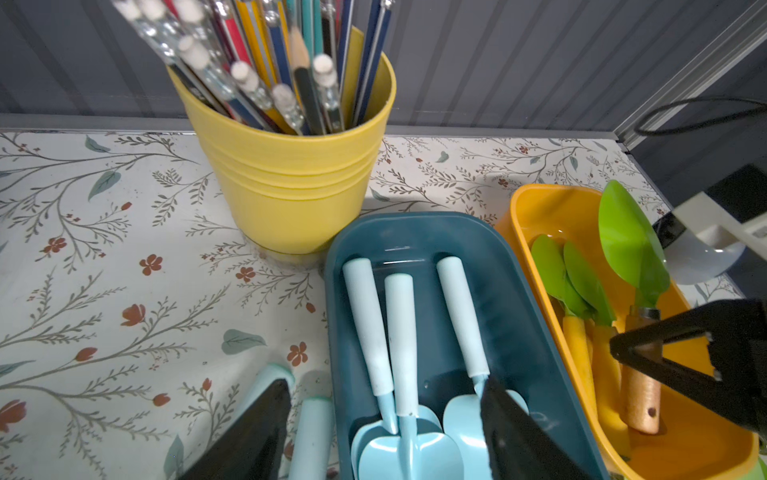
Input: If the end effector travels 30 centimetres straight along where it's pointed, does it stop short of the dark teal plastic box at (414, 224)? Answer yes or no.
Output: No.
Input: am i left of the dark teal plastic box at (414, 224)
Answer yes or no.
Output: Yes.
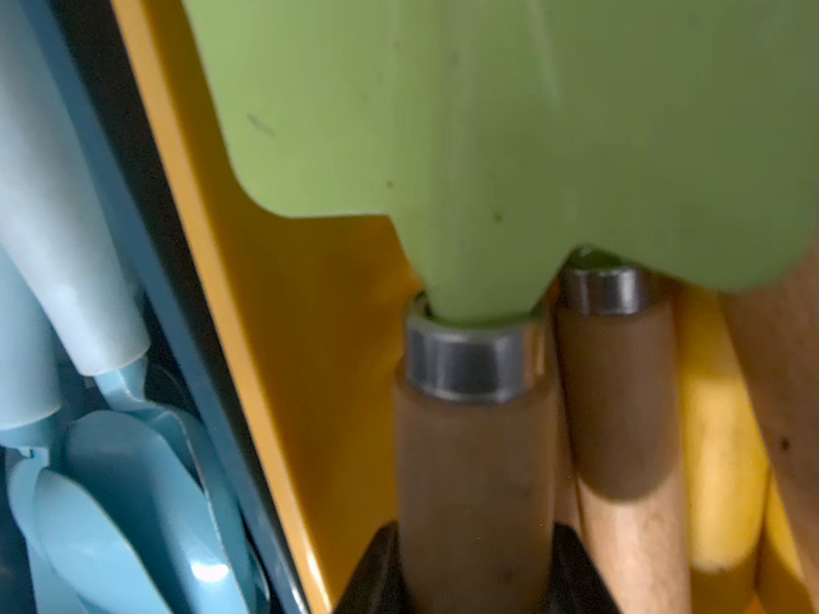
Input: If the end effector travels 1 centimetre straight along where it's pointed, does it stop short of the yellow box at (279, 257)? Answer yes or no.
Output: Yes.
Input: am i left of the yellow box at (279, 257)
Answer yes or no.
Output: No.
